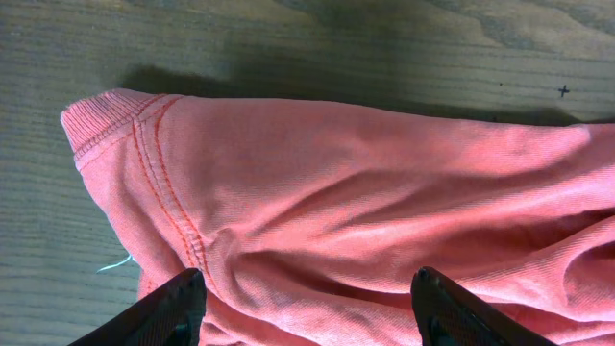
**Question:** How far forward along the tool axis does the fabric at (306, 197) sit relative to the gripper's fingertips? Answer in m.
**Answer:** 0.050

